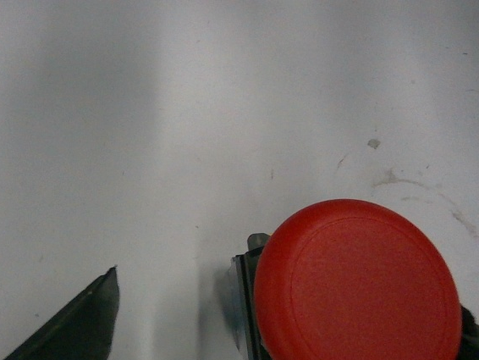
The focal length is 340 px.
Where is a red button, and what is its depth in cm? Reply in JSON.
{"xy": [357, 301], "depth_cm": 6.2}
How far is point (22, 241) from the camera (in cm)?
12.6
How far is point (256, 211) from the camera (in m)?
0.13
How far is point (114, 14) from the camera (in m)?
0.16
